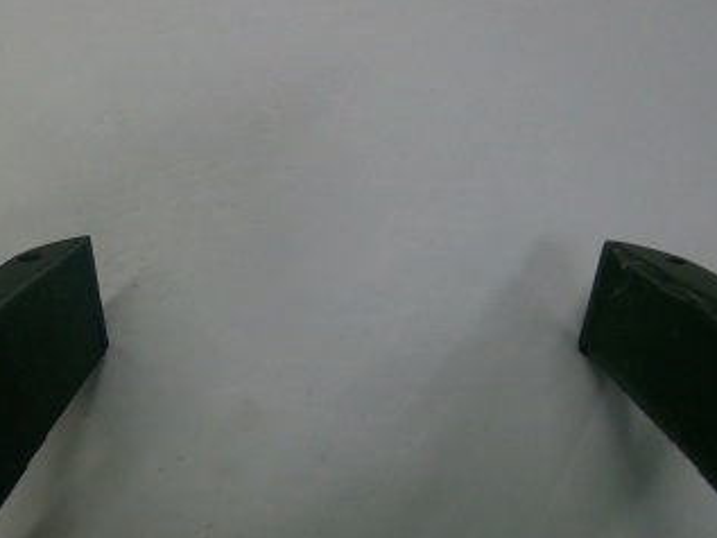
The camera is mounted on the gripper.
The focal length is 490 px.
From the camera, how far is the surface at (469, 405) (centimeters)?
9.5 cm
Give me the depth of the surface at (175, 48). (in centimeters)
12.5 cm
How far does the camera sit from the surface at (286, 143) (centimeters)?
11.6 cm
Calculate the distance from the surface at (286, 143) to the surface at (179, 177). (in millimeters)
26 mm
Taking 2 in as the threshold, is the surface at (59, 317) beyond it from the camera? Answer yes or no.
Yes
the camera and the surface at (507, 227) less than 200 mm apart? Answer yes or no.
Yes
